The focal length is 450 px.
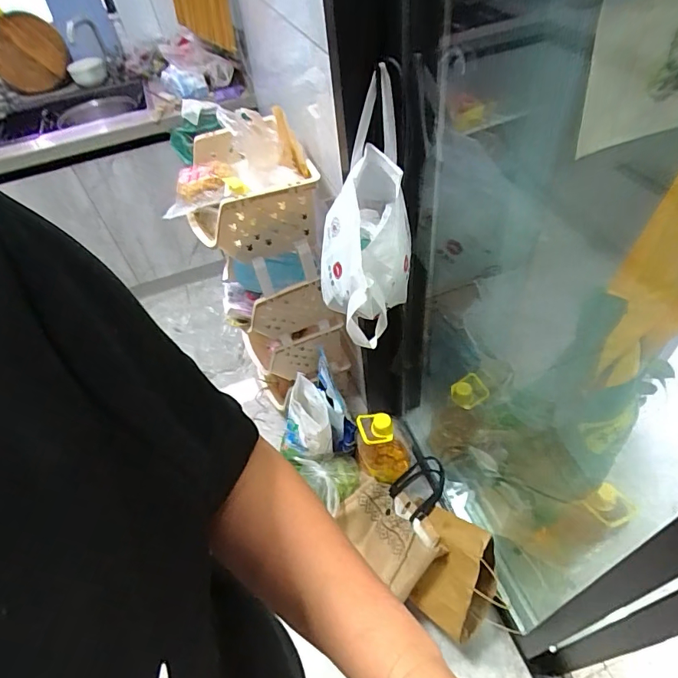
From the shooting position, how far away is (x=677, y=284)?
1.671 ft

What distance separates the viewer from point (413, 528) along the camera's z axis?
1.189 metres

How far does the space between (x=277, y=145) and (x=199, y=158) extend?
0.245m

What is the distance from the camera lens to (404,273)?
2.842ft

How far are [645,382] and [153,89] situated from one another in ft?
5.833

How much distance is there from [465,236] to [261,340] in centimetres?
88.7

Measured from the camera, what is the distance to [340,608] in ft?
0.892

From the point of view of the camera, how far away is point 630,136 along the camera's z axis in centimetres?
70.7

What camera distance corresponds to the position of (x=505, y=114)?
1126 millimetres

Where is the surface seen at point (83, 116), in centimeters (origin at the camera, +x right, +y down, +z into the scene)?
(-92.2, -80.3, 163.5)

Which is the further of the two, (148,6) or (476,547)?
(148,6)

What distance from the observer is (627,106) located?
0.652 m

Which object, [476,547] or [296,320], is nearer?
[476,547]

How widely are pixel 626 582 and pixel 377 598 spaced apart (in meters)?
0.505

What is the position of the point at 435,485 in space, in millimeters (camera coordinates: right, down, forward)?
(281, 426, 1318)

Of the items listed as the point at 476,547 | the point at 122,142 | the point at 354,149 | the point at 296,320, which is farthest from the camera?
the point at 122,142

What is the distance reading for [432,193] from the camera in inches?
34.25

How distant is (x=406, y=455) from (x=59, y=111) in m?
1.729

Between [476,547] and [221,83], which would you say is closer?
[476,547]

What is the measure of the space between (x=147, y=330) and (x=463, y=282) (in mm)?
1217

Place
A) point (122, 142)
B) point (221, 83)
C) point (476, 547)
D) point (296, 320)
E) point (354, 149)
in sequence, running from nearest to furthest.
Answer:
point (354, 149) < point (476, 547) < point (296, 320) < point (221, 83) < point (122, 142)

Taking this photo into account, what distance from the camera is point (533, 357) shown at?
165.8 cm

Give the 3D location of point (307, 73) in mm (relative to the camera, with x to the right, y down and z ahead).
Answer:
(-108, -904, 1538)
